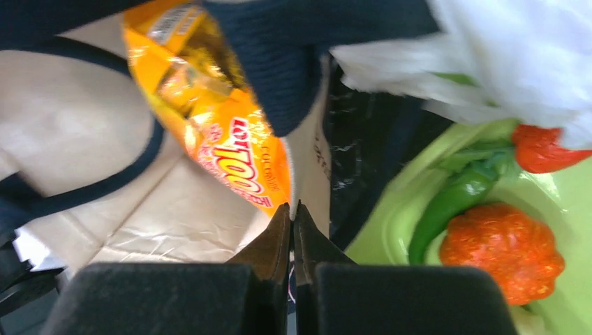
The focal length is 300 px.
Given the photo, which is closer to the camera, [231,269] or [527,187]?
[231,269]

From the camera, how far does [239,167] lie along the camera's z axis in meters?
0.19

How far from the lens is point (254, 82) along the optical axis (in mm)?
105

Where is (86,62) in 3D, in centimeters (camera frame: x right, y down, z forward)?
(-17.0, -8.7, 24.2)

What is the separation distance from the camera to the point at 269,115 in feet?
0.37

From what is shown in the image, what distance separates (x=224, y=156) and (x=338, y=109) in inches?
7.51

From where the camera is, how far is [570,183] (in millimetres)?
222

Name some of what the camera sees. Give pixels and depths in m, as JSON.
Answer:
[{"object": "packet", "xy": [230, 139], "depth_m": 0.181}]

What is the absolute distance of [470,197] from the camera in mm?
244

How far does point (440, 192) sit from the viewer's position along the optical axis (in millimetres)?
265

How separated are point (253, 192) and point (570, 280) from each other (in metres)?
0.26

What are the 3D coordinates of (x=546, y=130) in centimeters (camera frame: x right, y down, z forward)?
(16.6, -2.6, 19.8)

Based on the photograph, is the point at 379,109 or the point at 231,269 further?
the point at 379,109

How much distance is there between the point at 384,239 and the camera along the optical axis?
13.04 inches

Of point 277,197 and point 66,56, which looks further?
point 66,56

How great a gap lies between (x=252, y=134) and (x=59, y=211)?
0.20m

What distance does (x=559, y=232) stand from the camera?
236mm

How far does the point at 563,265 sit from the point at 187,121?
0.28 meters
